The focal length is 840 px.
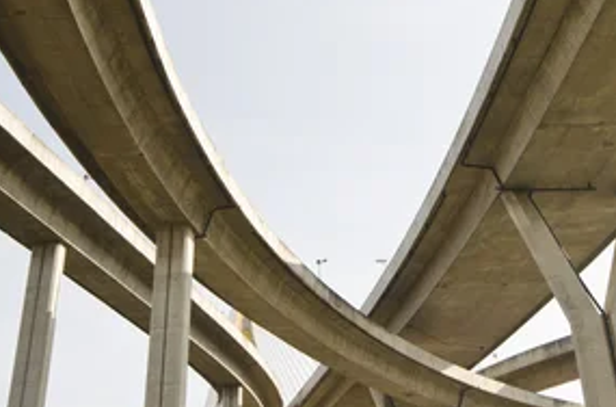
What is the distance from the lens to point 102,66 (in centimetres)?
1851

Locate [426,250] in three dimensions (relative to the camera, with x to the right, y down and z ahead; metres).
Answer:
(4.78, 1.83, 33.78)

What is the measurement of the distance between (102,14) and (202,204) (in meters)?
8.48

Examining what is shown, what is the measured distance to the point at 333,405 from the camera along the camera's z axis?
5093 cm

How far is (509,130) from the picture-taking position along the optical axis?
26204mm

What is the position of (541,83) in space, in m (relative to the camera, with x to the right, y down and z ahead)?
(6.69, -3.43, 23.59)

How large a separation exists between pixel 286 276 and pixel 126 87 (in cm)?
1171

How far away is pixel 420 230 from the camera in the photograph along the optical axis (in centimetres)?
3170

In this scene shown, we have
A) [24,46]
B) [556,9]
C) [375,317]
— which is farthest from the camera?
[375,317]

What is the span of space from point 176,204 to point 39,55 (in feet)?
22.9

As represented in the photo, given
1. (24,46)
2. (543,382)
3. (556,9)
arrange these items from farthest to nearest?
(543,382) → (556,9) → (24,46)

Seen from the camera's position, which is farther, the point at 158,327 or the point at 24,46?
the point at 158,327

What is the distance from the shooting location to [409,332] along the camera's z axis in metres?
41.5

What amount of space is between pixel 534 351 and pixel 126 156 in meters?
31.3

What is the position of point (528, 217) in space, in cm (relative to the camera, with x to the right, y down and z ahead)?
(735, 45, 2784)

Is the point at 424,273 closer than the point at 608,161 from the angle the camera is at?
No

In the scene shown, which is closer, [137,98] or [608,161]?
[137,98]

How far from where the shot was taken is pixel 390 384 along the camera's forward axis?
38.1m

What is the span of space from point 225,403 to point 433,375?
45.8 ft

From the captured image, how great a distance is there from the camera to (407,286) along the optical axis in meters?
37.4

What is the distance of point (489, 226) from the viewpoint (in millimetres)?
30575

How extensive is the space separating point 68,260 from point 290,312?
8133 millimetres

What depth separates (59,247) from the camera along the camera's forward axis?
88.4 feet
